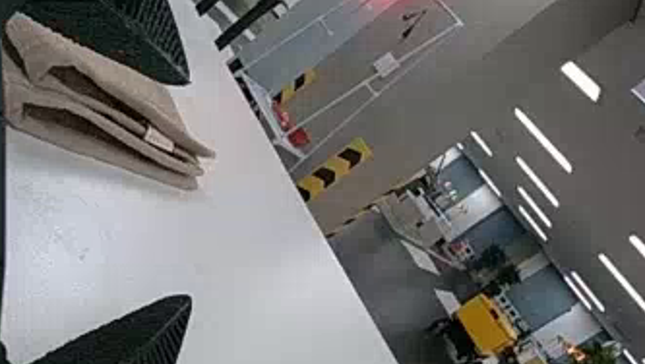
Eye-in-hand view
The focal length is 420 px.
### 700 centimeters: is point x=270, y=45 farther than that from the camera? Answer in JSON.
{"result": false}

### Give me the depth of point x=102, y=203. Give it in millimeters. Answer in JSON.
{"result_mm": 291}

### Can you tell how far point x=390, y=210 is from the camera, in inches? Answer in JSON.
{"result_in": 280}

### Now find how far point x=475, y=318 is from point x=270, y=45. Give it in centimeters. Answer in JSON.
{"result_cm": 347}

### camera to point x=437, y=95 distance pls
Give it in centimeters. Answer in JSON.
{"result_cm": 231}

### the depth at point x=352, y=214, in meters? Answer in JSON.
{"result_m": 3.06}

